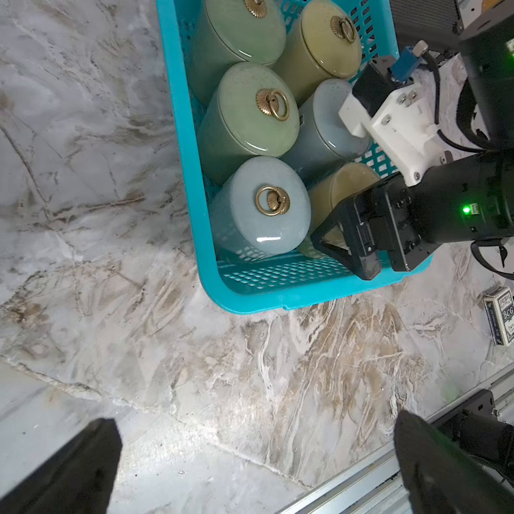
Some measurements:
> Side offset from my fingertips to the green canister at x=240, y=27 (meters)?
left: 0.014
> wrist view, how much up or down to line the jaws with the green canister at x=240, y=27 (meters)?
up: 0.146
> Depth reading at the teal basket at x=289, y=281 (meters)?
0.247
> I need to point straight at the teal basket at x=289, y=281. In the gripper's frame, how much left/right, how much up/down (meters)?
right: 0.027 and down: 0.034
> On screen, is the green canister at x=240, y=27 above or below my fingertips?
above
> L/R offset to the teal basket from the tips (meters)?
right: 0.027
